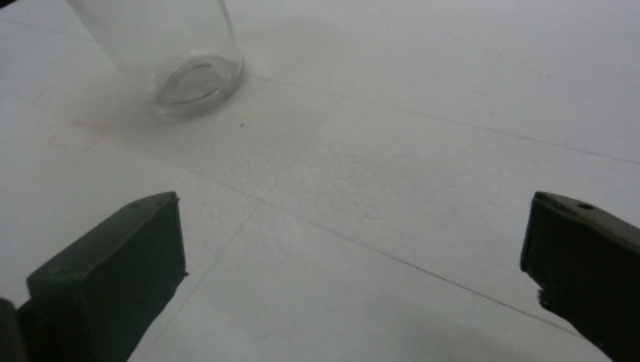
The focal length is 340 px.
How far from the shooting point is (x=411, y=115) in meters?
0.206

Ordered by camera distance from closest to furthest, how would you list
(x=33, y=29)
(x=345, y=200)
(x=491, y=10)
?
(x=345, y=200) < (x=491, y=10) < (x=33, y=29)

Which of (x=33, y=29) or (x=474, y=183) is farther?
(x=33, y=29)

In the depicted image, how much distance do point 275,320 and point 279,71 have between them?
182 mm

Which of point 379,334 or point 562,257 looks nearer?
point 562,257

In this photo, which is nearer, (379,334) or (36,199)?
(379,334)

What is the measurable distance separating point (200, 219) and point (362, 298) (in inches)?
3.80

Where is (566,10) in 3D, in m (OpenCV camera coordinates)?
(0.178, -0.123, 0.245)

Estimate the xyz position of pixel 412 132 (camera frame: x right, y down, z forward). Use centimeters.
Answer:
(5.4, -2.8, 19.8)

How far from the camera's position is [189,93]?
0.244 metres

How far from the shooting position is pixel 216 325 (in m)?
0.148

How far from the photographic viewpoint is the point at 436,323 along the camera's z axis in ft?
0.439

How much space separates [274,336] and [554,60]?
0.231 metres

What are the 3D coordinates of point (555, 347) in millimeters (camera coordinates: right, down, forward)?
(86, 60, 123)

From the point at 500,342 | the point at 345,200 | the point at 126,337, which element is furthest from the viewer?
the point at 345,200

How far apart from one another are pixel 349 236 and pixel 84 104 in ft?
0.841

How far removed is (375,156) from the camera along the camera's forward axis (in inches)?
7.52

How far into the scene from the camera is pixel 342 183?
18.4 cm

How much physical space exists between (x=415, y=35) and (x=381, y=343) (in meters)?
0.218

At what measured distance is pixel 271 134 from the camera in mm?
216

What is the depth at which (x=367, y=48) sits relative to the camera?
258mm

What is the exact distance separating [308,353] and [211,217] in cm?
8.8

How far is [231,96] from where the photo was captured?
24.9cm
